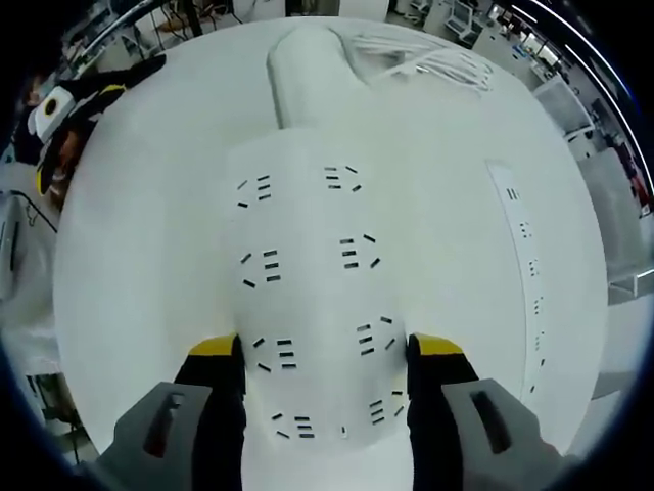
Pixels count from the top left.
From where the camera is, is the point at (339, 75) the more distant one compared to the point at (410, 319)? -> yes
How far does the white tabletop at (143, 224) lie from the point of view of this shot, in inches? Number only. -> 5.5
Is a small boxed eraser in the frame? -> no
